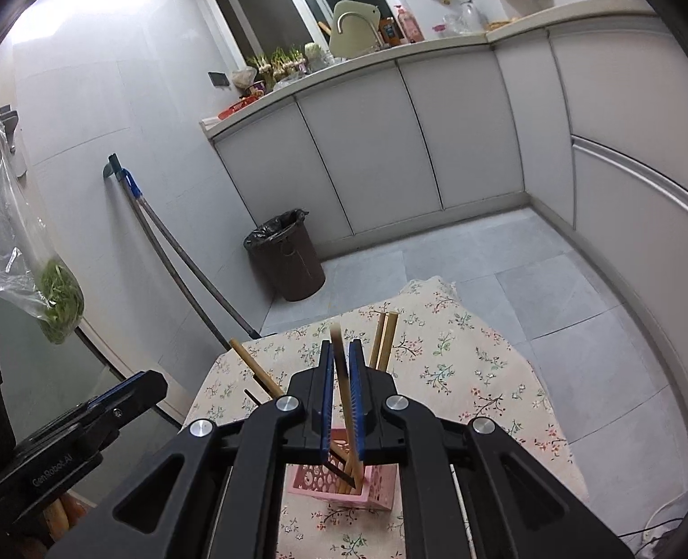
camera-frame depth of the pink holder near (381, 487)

207 mm

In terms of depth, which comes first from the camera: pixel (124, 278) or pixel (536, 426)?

Pixel (536, 426)

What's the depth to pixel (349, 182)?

1062 mm

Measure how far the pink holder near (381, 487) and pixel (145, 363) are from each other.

481 mm

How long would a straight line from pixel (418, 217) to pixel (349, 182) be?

329 mm

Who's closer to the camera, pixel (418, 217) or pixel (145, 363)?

Pixel (145, 363)

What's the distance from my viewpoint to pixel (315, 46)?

1138 mm

